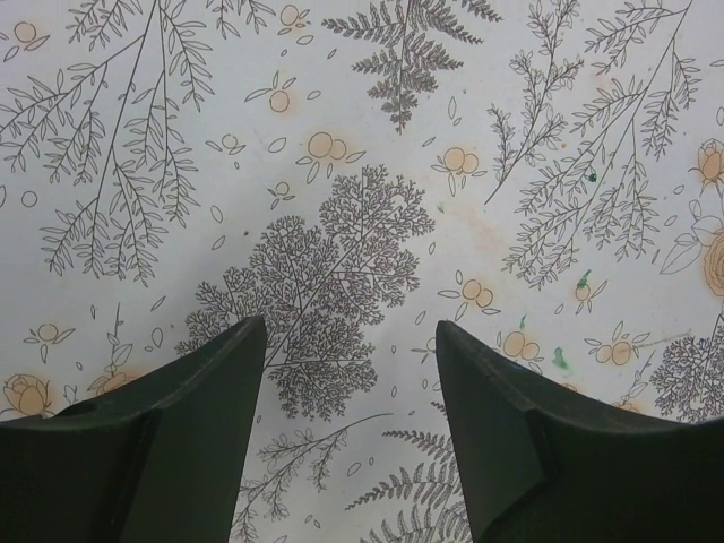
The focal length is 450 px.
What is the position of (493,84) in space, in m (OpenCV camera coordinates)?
(0.062, -0.085, 0.195)

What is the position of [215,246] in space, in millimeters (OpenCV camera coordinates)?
(-59, -13, 189)

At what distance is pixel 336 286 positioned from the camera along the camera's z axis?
20.0cm

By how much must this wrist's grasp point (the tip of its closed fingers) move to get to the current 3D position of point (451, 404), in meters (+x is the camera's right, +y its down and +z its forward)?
(0.030, 0.019, -0.023)

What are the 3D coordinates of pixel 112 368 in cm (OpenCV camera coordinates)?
(-10.5, 4.0, 19.1)

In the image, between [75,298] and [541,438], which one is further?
[75,298]

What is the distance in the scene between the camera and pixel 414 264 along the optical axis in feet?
0.667

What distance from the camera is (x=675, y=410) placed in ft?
0.787

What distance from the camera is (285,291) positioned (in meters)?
0.197

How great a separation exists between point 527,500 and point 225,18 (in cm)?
19.0

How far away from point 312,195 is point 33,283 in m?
0.121

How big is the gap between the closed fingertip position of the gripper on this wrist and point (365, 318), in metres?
0.055

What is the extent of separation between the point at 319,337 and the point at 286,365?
20mm

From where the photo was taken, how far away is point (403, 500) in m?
0.224

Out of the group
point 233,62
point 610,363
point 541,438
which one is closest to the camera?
point 541,438

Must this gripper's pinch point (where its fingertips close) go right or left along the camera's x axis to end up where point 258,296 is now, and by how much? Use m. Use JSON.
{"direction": "left", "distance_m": 0.040}

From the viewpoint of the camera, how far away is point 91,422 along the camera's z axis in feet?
0.206

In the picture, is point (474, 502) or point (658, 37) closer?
point (474, 502)

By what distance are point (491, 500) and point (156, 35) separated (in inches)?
7.61

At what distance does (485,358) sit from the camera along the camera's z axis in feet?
0.349

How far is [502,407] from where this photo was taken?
0.273 feet

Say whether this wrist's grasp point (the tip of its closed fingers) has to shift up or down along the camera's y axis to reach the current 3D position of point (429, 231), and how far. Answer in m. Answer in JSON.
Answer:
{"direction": "up", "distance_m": 0.038}

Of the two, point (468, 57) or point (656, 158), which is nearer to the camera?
point (468, 57)

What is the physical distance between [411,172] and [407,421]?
4.66 inches

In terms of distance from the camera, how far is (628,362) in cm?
23.0

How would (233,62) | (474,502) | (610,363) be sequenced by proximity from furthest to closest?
(610,363) → (233,62) → (474,502)

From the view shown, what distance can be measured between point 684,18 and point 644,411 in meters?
0.195
